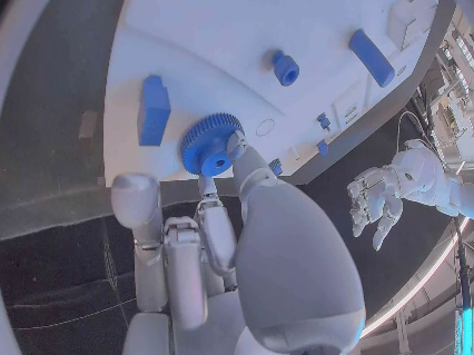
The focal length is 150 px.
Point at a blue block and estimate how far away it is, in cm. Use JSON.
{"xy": [152, 109], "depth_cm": 5.2}
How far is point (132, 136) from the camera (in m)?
0.08
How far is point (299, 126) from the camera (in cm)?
18.8
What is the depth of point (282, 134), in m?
0.18
